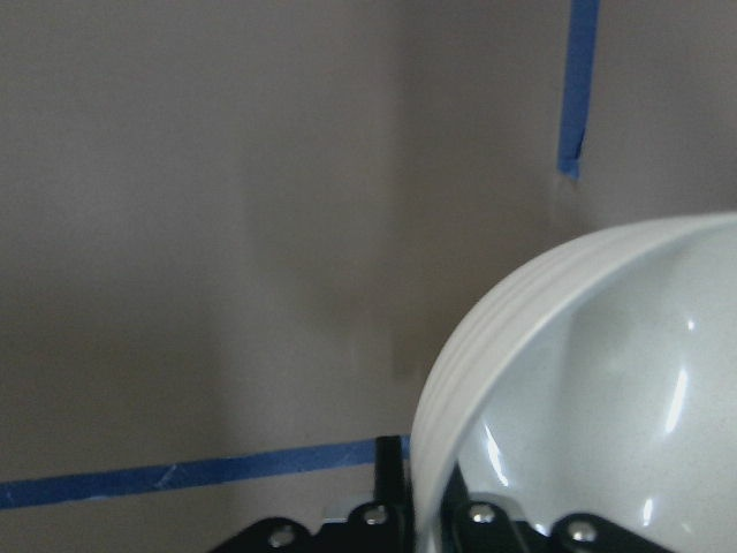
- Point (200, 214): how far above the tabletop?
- Its height is 0 mm.
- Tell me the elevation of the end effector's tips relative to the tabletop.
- The tips are 33 mm up.
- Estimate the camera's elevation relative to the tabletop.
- The camera is at 167 mm.
